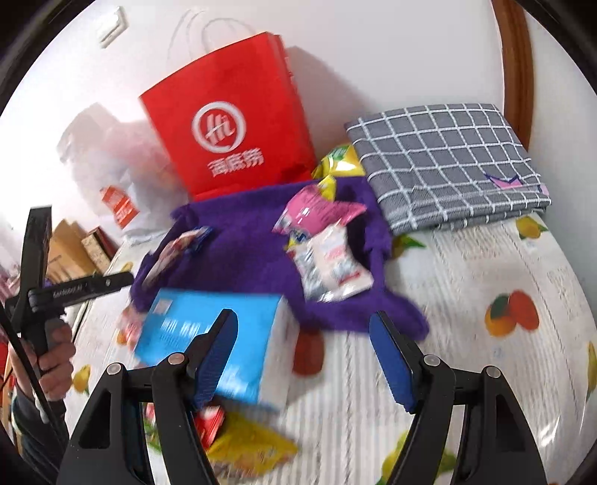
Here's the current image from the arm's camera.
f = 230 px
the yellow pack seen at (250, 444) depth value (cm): 13
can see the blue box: yes
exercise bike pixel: not found
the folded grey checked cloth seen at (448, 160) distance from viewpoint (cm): 28
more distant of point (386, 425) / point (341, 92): point (341, 92)
